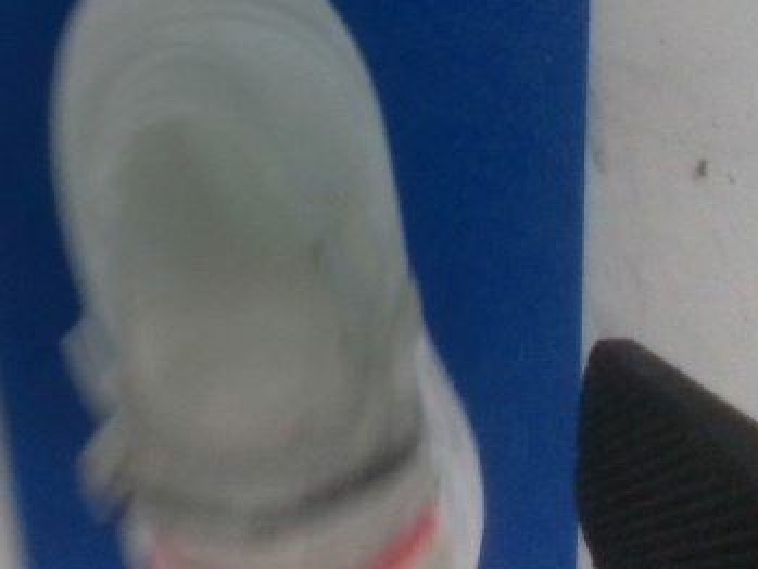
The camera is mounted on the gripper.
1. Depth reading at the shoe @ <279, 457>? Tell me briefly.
It's roughly 15.6 cm from the lens.
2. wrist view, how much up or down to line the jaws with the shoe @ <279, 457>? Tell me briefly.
It's 2.8 cm down.
